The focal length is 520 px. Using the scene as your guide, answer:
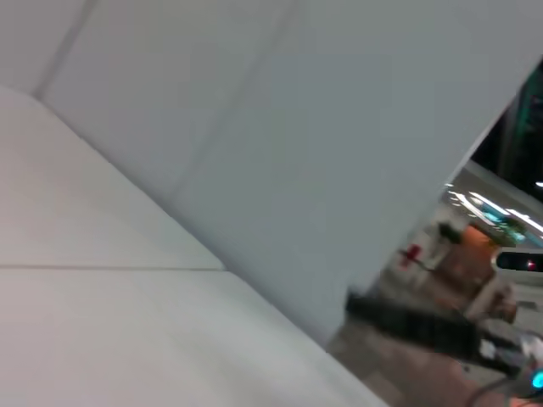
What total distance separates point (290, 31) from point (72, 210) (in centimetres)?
45.9

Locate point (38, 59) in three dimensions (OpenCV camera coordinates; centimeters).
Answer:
(-44.4, -28.7, 102.0)

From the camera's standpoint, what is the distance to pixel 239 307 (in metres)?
0.730

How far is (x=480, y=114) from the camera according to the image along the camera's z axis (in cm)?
76.3

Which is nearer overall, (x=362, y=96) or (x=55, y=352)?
(x=55, y=352)

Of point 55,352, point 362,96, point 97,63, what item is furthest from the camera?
point 97,63

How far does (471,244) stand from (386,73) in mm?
3977

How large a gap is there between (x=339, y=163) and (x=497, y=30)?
0.295 m

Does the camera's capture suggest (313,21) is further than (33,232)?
Yes

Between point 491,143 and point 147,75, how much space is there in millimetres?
4272

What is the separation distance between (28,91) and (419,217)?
0.792 m

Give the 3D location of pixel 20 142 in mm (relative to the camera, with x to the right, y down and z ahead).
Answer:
(-368, -95, 785)

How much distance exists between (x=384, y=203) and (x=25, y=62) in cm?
73.5

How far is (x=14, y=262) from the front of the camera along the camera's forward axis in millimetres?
477

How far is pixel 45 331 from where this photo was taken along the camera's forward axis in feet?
1.360

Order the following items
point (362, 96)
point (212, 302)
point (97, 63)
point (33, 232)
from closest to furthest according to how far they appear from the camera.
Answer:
point (33, 232) < point (212, 302) < point (362, 96) < point (97, 63)

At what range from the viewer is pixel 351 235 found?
82.8 cm

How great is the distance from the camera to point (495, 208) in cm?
461.8

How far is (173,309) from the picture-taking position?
0.592m

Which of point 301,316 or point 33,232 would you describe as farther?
point 301,316

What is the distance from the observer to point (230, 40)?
90.7cm

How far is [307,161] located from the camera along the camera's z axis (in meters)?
0.854

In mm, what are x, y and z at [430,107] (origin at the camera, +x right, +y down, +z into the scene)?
(249, -150, 786)
